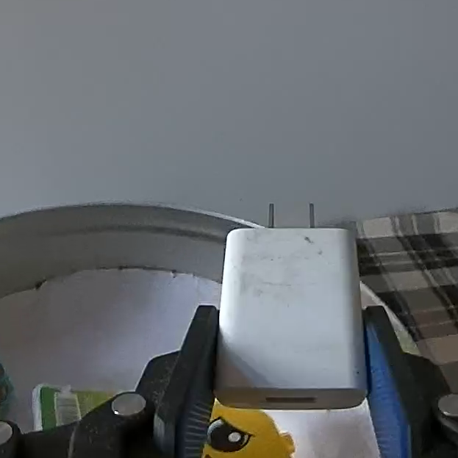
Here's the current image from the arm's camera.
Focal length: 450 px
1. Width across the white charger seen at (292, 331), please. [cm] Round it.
3 cm
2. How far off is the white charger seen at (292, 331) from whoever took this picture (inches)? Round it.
4 in
